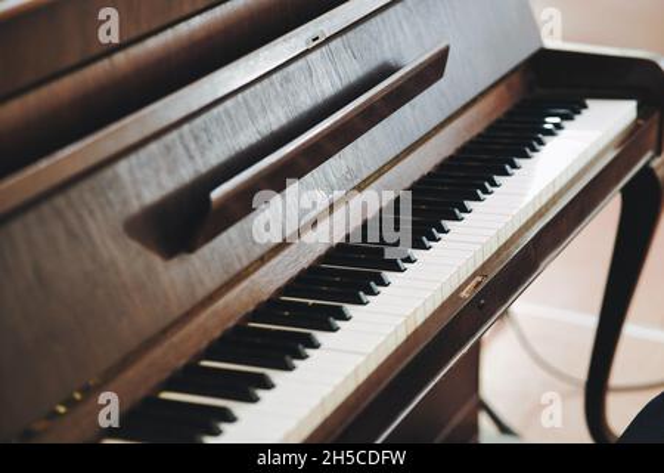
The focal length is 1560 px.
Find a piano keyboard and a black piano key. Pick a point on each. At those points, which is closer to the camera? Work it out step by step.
Piano keyboard: at (377, 286), depth ≈ 163.8 cm
Black piano key: at (186, 411), depth ≈ 141.6 cm
Depths: 141.6 < 163.8
Closer to the camera: black piano key
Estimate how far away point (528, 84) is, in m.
2.26
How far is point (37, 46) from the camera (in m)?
1.47
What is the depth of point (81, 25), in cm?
151.3
